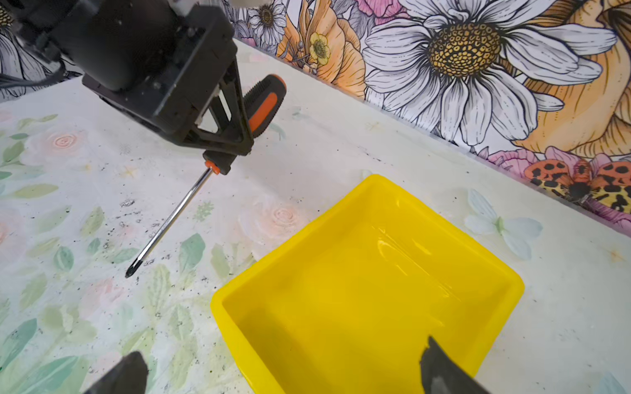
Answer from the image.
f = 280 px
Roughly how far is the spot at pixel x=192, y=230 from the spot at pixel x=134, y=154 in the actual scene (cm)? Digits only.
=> 18.3
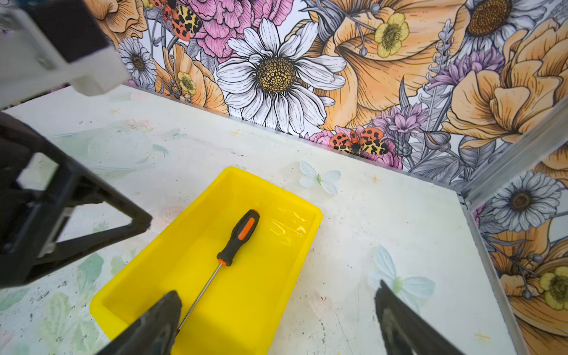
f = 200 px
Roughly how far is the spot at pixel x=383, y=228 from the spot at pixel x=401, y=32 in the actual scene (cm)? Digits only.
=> 35.8
